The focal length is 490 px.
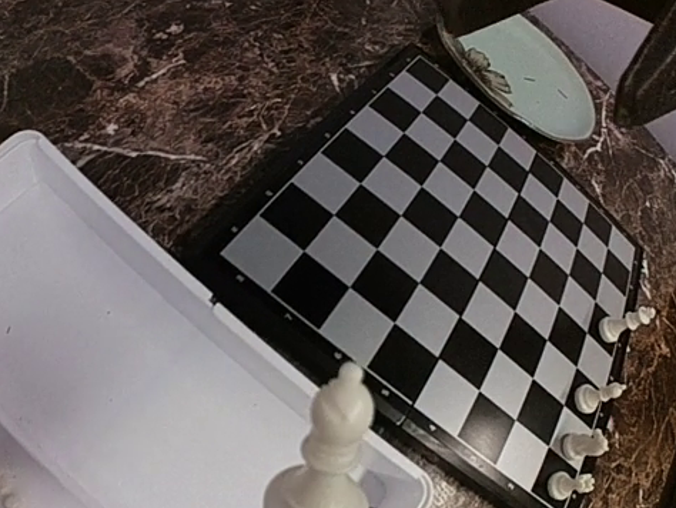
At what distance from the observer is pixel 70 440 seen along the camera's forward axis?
19.2cm

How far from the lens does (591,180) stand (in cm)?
43.6

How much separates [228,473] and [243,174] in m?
0.173

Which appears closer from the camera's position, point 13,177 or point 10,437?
point 10,437

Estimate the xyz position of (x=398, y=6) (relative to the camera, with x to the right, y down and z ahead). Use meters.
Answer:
(0.062, -0.247, 0.446)

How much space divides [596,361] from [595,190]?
19.4 cm

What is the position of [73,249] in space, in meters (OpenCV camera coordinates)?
(-0.138, -0.004, 0.231)

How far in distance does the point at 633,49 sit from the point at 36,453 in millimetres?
731

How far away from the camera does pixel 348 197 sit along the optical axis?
0.961 ft

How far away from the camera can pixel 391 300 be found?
272 millimetres

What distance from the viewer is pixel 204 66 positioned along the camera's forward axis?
32.3 centimetres

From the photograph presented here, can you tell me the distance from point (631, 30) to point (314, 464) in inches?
26.52

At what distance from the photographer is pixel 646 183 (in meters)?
0.485

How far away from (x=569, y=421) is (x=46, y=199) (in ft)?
1.129

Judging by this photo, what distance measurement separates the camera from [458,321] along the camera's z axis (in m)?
0.282

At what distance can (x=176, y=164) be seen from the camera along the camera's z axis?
28.0 cm

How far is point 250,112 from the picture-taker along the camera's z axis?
317 mm

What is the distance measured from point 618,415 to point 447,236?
0.655 feet

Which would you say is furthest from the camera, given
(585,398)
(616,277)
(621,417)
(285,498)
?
(616,277)

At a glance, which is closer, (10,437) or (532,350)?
(10,437)

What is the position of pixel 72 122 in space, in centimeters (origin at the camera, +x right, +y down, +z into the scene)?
(-16.4, -8.4, 26.7)

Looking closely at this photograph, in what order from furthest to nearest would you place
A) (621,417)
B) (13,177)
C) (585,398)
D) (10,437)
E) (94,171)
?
(621,417) > (585,398) > (94,171) > (13,177) > (10,437)

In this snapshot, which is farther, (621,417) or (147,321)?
(621,417)
